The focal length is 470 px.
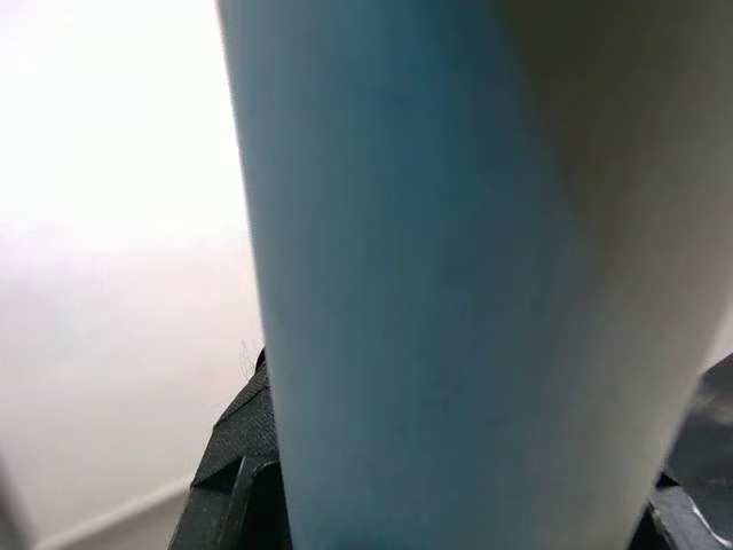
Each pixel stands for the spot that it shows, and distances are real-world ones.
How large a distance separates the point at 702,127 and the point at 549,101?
0.58 inches

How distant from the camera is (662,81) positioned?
0.120 ft

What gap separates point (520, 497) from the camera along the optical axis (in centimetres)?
5.5

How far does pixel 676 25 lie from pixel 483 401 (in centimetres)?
3.7

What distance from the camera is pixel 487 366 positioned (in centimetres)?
4.6

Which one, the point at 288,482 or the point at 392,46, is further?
the point at 288,482

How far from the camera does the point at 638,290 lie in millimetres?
46

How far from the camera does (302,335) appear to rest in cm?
5.0

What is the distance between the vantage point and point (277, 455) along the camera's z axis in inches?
2.47

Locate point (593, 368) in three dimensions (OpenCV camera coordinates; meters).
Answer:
(0.023, 0.010, 0.048)

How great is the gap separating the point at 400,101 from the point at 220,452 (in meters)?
0.06

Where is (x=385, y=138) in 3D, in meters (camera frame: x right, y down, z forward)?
(0.001, -0.011, 0.038)

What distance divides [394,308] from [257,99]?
0.02 meters

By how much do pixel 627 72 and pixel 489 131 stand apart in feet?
0.04

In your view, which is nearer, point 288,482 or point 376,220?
point 376,220

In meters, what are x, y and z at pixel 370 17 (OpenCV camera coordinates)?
(0.000, -0.019, 0.034)

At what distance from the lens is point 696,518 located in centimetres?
6.3

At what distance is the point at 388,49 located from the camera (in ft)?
0.12

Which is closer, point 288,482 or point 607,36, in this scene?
point 607,36

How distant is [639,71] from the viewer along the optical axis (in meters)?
0.04
